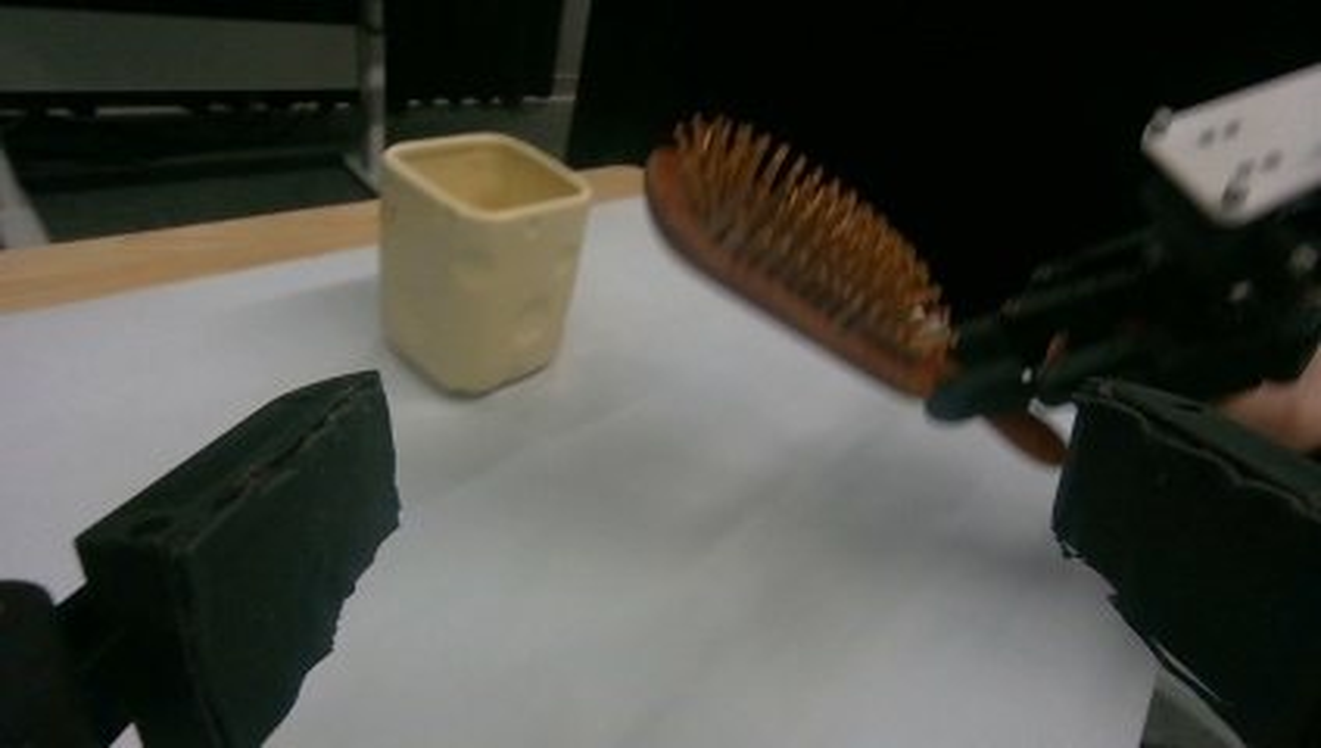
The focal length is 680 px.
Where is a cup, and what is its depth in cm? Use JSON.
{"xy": [481, 260], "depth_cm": 30.7}
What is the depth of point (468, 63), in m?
2.248
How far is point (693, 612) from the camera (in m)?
0.295
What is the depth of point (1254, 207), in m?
0.210
